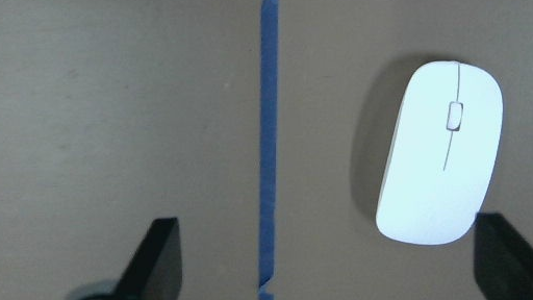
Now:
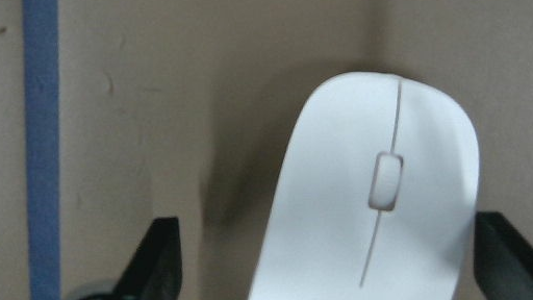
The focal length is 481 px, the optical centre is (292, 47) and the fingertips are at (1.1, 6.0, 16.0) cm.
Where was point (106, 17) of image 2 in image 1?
[303, 41]
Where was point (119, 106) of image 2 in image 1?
[308, 86]
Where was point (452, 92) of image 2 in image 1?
[486, 69]
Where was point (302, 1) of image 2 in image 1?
[405, 25]
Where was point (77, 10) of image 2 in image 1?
[288, 39]
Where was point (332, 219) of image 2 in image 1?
[429, 137]
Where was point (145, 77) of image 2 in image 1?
[322, 70]
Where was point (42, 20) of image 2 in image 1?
[270, 44]
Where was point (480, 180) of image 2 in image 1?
[504, 115]
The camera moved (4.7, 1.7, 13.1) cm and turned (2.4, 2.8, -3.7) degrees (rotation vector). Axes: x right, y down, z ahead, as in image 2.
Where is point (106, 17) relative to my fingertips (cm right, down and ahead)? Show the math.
Match in image 1: (303, 41)
Lens distortion: small
With the camera's turn undone = (303, 41) rotated by (-2.4, -2.8, 3.7) degrees = (279, 61)
Parallax in x = 279 - 106 = 173 px
Pixels from centre = 279 - 292 = -13 px
Depth = (focal length × move right - pixels from centre × move ahead) / parallax = (481 × 4.7 - (-13) × 13.1) / 173 = (2260.7 - (-170.3)) / 173 = 2431 / 173 = 14.1 cm
Right of the camera = (x - centre x) × depth / focal length = (106 - 292) × 14.1 / 481 = -5.5 cm
Down from the camera = (y - centre y) × depth / focal length = (17 - 47) × 14.1 / 481 = -0.9 cm
Offset = (right, down, depth) - fingertips = (-5.5, -0.9, 14.1) - (1.1, 6.0, 16.0) = (-6.6, -6.9, -1.9) cm
Is that point where the fingertips would close? no
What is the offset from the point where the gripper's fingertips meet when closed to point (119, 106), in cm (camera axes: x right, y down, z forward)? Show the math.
Match in image 1: (308, 86)
Lens distortion: small
With the camera's turn undone = (308, 86) rotated by (-2.4, -2.8, 3.7) degrees = (281, 107)
Parallax in x = 281 - 119 = 162 px
Pixels from centre = 281 - 292 = -11 px
Depth = (focal length × move right - pixels from centre × move ahead) / parallax = (481 × 4.7 - (-11) × 13.1) / 162 = (2260.7 - (-144.1)) / 162 = 2404.8 / 162 = 14.8 cm
Right of the camera = (x - centre x) × depth / focal length = (119 - 292) × 14.8 / 481 = -5.3 cm
Down from the camera = (y - centre y) × depth / focal length = (106 - 47) × 14.8 / 481 = 1.8 cm
Offset = (right, down, depth) - fingertips = (-5.3, 1.8, 14.8) - (1.1, 6.0, 16.0) = (-6.4, -4.2, -1.2) cm
Is that point where the fingertips would close? no
